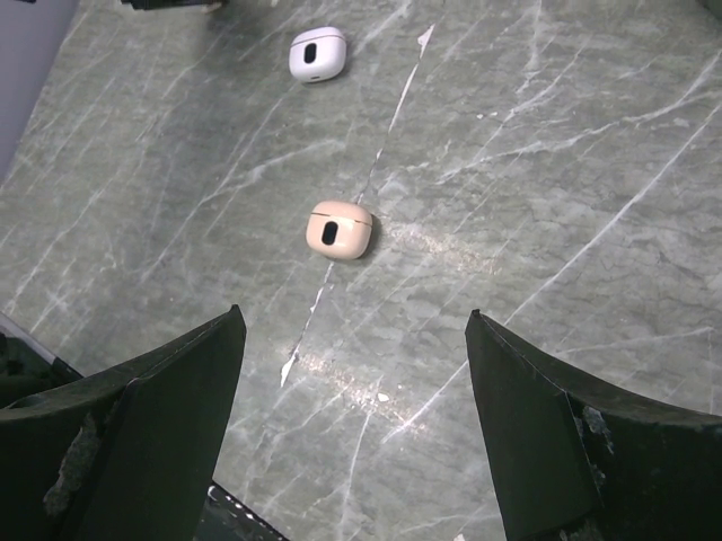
- the beige case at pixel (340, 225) offset from fingertips along pointing direction: 6.4 inches
